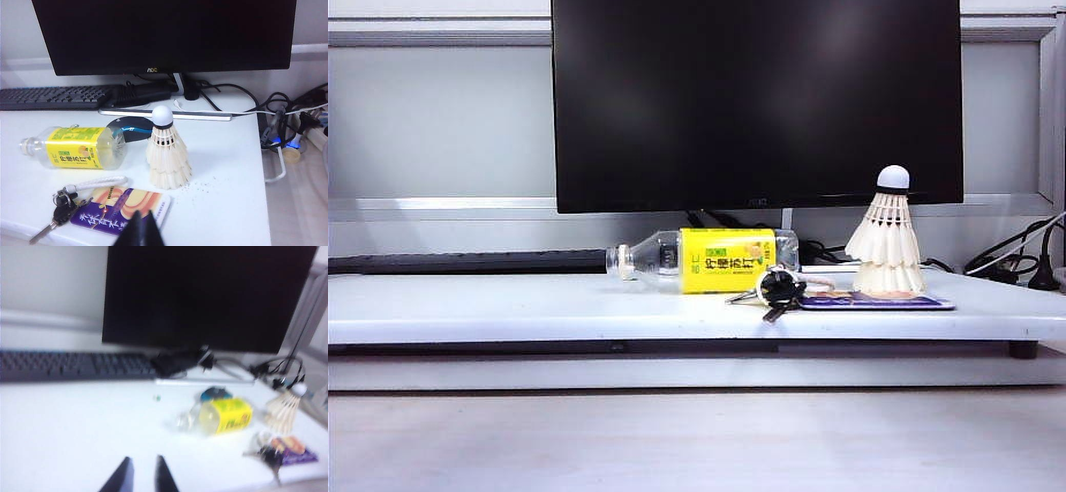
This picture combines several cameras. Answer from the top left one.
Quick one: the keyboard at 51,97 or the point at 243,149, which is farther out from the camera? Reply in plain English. Between the point at 243,149 and the keyboard at 51,97, the more distant from the lens is the keyboard at 51,97.
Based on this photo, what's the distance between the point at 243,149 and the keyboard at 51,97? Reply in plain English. Between the point at 243,149 and the keyboard at 51,97, the distance is 516 mm.
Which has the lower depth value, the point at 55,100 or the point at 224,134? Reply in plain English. Of the point at 55,100 and the point at 224,134, the camera is closer to the point at 224,134.
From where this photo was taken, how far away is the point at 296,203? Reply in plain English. In camera coordinates, the point at 296,203 has a depth of 339 mm.
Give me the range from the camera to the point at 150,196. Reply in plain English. The depth at the point at 150,196 is 300 mm.
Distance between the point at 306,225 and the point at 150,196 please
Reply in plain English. The 3D distance between the point at 306,225 and the point at 150,196 comes to 208 mm.
